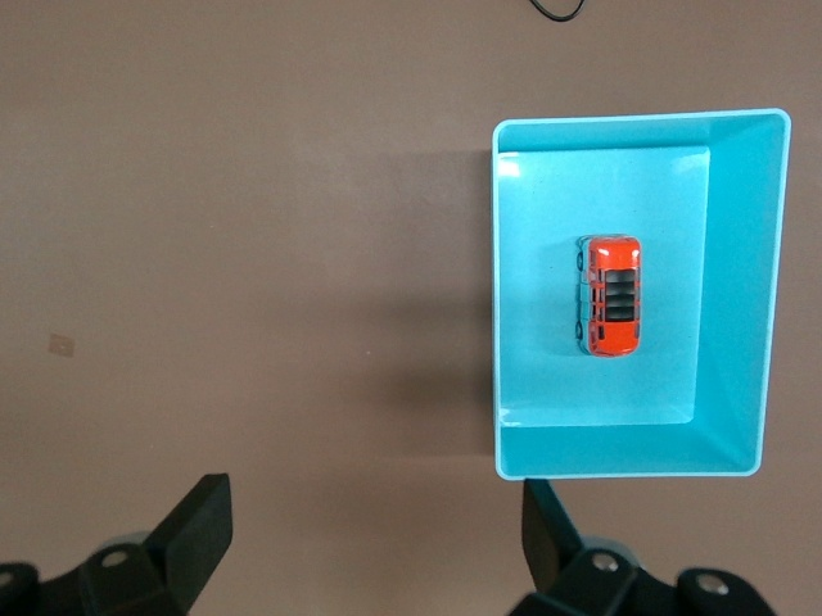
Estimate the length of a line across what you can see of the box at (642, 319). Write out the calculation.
True span ≈ 31.8 cm
Endpoints: (641, 115), (643, 475)
Span in the image = √((643 - 641)² + (475 - 115)²) = 360 px
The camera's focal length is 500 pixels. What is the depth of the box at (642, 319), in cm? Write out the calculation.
Distance from the camera = focal length × true span / span in the image = 500 × 31.8 / 360 = 44.2 cm
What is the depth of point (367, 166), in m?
0.51
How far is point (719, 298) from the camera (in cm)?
48.4
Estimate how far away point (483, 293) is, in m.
0.53
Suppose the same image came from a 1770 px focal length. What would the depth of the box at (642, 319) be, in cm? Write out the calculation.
Distance from the camera = focal length × true span / span in the image = 1770 × 31.8 / 360 = 156.3 cm
